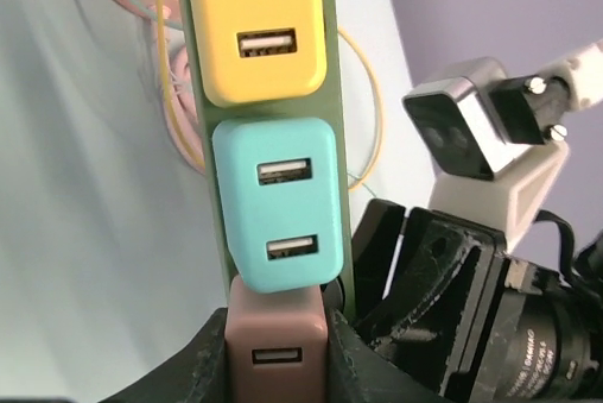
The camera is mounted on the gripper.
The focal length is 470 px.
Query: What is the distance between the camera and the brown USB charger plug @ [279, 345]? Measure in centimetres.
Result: Its depth is about 11 cm.
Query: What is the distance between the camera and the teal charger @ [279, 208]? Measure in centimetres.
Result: Its depth is about 10 cm.
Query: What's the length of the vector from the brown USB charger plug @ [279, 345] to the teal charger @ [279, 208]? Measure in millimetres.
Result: Straight line: 33 mm.
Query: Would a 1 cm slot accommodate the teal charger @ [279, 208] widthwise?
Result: No
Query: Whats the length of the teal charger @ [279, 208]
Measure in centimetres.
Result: About 4 cm, I think.
